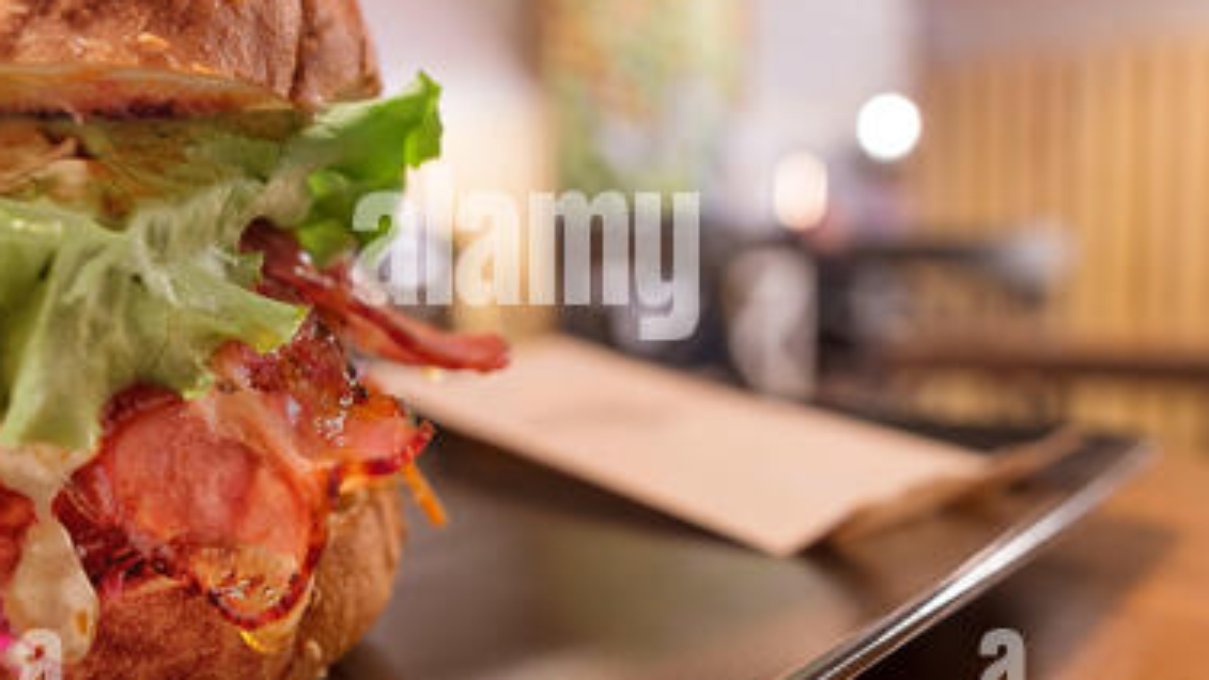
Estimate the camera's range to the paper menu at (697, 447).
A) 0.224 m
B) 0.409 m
B) 0.409 m

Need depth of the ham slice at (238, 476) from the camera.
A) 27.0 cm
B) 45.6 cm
A) 27.0 cm

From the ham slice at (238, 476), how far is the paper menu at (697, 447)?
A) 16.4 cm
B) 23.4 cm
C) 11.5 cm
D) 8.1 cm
A) 16.4 cm

